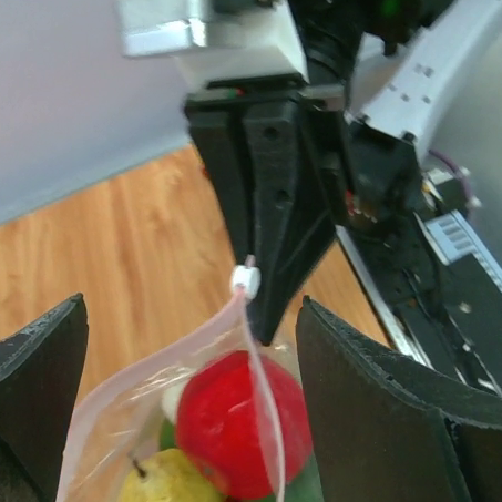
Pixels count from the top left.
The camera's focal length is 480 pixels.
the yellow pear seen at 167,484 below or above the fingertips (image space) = below
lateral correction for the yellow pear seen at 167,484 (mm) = 16 left
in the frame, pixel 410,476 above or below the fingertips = below
